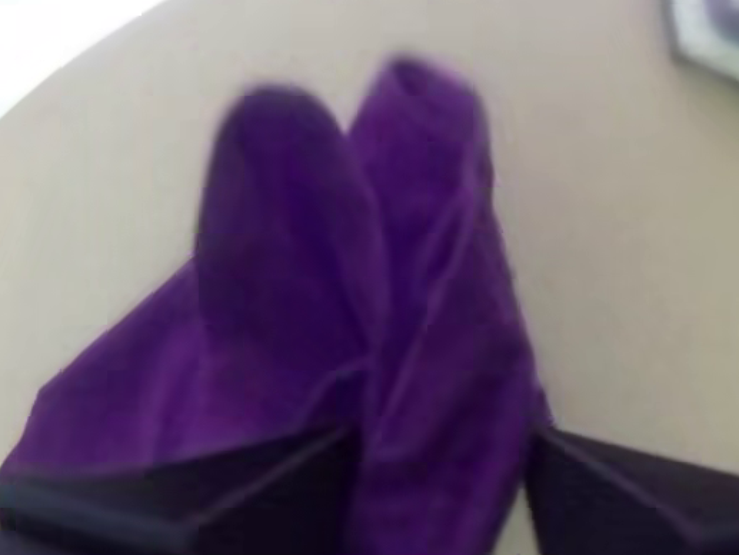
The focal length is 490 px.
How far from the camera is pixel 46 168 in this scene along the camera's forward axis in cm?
29.2

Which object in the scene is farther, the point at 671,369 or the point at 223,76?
the point at 223,76

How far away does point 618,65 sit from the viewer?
0.303 meters

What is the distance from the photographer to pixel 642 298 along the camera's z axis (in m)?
0.271

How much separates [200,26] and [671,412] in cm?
41.3

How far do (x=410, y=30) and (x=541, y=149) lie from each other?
0.395 ft

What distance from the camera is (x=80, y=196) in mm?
287

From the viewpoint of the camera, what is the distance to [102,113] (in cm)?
29.8

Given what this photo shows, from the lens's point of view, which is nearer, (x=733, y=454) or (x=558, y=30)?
(x=733, y=454)

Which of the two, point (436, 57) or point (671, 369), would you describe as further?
point (436, 57)

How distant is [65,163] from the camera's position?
29.2 centimetres

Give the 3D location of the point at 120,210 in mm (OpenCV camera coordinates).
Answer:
(-160, -44, 285)

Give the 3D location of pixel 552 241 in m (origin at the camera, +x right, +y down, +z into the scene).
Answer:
(0.108, -0.023, 0.278)

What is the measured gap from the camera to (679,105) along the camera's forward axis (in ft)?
0.976

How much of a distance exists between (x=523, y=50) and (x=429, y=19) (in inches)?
2.71

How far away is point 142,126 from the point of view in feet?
0.969

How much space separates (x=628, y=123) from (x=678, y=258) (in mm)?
99

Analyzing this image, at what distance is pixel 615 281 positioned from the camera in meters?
0.274

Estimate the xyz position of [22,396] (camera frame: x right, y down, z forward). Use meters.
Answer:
(-0.237, 0.073, 0.264)

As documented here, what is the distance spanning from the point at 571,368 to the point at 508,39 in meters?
0.225

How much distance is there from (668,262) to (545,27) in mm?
188
